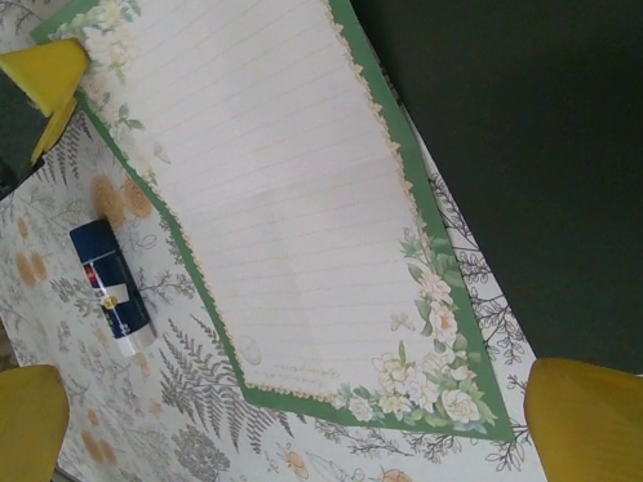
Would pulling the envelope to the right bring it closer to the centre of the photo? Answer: no
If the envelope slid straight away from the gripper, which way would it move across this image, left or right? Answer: right
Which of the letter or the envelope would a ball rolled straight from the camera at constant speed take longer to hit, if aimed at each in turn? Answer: the letter
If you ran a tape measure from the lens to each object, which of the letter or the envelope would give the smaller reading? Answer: the envelope
